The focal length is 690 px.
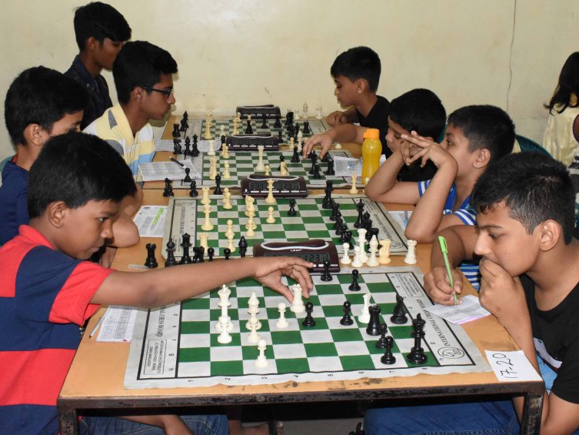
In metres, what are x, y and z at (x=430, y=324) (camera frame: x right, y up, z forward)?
(0.43, -0.32, 2.10)

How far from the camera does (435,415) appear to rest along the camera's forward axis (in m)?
2.26

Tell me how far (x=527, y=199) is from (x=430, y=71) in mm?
3557

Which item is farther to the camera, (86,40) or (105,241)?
(86,40)

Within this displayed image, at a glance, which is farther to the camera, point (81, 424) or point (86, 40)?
point (86, 40)

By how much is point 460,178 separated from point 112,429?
176 centimetres

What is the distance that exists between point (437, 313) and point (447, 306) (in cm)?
7

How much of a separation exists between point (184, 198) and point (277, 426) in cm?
112

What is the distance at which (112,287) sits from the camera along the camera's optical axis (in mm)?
1924

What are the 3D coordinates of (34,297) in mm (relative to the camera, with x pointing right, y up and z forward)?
(-690, -217, 1880)

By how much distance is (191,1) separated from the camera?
5062 mm

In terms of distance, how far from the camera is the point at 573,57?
465 centimetres

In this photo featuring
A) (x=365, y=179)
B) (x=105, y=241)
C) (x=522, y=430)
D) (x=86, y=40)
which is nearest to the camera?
(x=522, y=430)

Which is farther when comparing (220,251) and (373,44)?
(373,44)

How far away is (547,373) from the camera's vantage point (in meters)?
2.13

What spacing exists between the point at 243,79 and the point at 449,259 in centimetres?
320

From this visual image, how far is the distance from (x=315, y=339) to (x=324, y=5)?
3697 mm

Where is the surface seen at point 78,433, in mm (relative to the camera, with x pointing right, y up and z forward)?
(-538, -550, 1763)

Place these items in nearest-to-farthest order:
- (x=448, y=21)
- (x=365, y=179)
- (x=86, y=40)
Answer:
(x=365, y=179) → (x=86, y=40) → (x=448, y=21)

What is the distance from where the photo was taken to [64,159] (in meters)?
2.09

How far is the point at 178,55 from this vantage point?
518 centimetres

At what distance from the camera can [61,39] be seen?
5.00 meters

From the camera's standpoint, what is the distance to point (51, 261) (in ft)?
6.23
